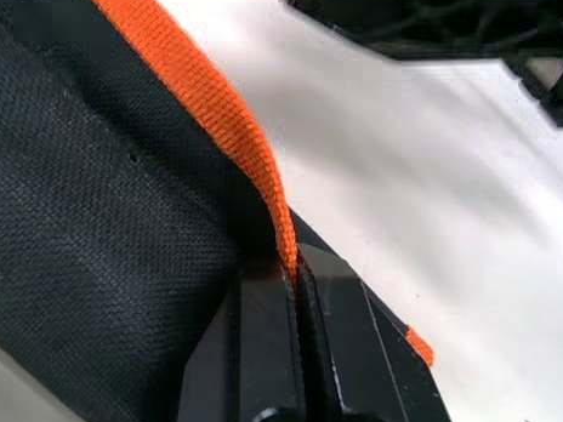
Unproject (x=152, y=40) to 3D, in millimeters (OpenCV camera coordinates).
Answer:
(-26, -34, 93)

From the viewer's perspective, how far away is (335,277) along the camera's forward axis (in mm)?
77

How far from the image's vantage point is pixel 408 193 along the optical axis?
0.153m

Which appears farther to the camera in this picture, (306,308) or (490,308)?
(490,308)

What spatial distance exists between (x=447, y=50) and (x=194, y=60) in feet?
0.176

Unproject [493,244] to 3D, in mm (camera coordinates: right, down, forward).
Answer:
(70, 11, 163)

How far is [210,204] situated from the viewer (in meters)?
0.096

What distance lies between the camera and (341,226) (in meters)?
0.133

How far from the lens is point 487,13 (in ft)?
0.312

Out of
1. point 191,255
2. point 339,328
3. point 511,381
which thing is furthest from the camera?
point 511,381

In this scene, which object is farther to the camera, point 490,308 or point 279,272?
point 490,308

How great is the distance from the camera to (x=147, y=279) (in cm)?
8.3

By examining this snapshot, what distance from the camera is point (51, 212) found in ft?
0.260

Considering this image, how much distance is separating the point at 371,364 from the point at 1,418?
2.41 inches

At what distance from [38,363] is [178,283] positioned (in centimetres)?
2.7

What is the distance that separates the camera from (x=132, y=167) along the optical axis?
0.092 metres

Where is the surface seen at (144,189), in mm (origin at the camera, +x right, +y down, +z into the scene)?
(-27, -4, 91)

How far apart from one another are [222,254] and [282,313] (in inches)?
1.08

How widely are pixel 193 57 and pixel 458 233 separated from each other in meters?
0.104

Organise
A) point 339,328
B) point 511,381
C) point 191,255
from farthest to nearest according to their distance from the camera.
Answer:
point 511,381 → point 191,255 → point 339,328

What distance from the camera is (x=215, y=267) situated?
91 millimetres

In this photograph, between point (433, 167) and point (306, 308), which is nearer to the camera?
point (306, 308)

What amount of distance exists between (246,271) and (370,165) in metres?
0.082
